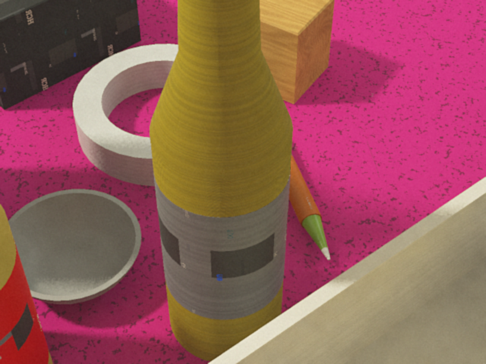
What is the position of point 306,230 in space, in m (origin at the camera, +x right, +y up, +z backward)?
(0.037, -0.028, -0.479)

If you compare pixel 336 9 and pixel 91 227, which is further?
pixel 336 9

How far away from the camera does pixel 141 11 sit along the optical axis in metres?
0.64

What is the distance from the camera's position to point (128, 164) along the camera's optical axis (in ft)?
1.64

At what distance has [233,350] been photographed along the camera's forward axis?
13.53 inches

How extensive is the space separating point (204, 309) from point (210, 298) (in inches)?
0.41

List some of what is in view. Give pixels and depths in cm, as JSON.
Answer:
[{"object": "block", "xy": [296, 42], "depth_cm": 52.4}]

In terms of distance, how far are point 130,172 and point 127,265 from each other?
0.277ft

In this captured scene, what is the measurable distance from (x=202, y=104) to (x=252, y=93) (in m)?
0.02

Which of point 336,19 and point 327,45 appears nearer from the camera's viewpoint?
point 327,45

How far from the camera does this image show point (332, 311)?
37.2 cm

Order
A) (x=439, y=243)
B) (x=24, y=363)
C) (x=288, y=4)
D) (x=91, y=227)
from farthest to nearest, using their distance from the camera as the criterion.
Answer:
(x=288, y=4), (x=91, y=227), (x=439, y=243), (x=24, y=363)

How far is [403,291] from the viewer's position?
1.360 ft

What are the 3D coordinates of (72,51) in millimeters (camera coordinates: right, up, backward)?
(-118, 90, -569)

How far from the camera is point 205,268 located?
368mm

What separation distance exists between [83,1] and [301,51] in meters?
0.15

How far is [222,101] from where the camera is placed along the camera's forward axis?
1.016ft

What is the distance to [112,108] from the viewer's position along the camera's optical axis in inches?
21.93
